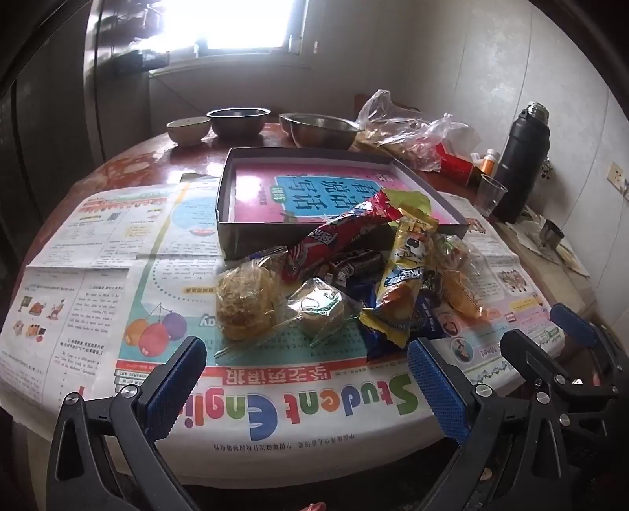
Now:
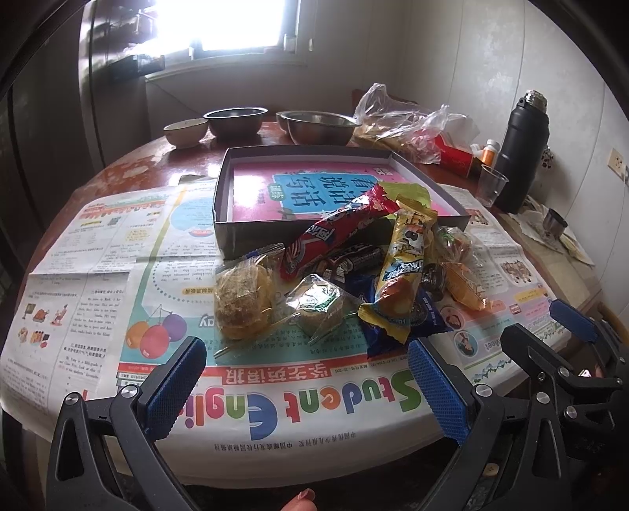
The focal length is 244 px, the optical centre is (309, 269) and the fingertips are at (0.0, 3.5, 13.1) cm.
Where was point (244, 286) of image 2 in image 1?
[247, 287]
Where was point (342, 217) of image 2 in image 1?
[345, 222]
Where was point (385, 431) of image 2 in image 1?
[383, 433]
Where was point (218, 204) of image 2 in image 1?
[221, 204]
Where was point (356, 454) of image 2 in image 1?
[355, 455]
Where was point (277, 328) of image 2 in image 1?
[278, 330]
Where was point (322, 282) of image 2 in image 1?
[324, 286]
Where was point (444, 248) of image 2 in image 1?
[443, 256]
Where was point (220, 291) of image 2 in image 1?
[222, 292]
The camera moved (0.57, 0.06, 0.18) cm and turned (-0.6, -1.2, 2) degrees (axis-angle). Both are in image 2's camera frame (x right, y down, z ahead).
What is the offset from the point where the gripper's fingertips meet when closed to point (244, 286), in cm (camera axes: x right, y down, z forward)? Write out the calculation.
Same point in image 1: (247, 287)
Lens distortion: small
With the camera's turn undone = (247, 287) rotated by (0.6, 1.2, -2) degrees = (253, 286)
Shift in x = 253 - 244 = 9 px, too small to triangulate
Depth by eye ≈ 15.6 cm
Right of the camera ≈ -4.3 cm
Down from the camera ≈ 1.2 cm
Offset = (right, down, depth) - fingertips = (-4.3, 1.2, 15.6) - (0.0, 3.5, 13.1) = (-4.3, -2.3, 2.5) cm
Between the fingers? no
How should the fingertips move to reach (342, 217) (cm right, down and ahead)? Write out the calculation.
Same point in image 1: (345, 222)
Lens distortion: small
With the camera's turn undone = (345, 222) rotated by (0.6, 1.2, -2) degrees = (349, 218)
Shift in x = 349 - 342 = 7 px, too small to triangulate
Depth by eye ≈ 18.8 cm
Right of the camera = (x - centre x) × depth / focal length = (342 - 309) × 18.8 / 244 = 2.5 cm
Down from the camera = (y - centre y) × depth / focal length = (217 - 269) × 18.8 / 244 = -4.0 cm
Offset = (right, down, depth) - fingertips = (2.5, -4.0, 18.8) - (0.0, 3.5, 13.1) = (2.5, -7.5, 5.7) cm
Between the fingers? no
